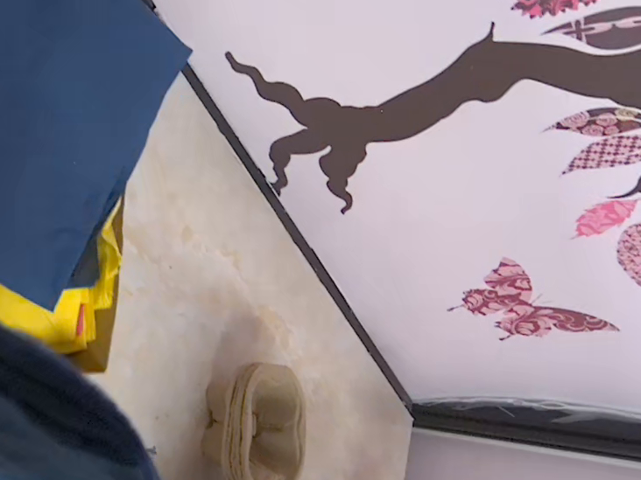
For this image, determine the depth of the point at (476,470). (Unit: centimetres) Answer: About 104.5 centimetres
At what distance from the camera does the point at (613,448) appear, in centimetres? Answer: About 98.4 centimetres
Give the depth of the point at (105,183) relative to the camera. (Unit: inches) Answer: About 14.5 inches
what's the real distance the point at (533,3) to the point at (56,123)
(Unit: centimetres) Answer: About 37.9 centimetres
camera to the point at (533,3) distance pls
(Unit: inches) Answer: About 19.9 inches
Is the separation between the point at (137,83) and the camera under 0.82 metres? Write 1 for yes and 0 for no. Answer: 1
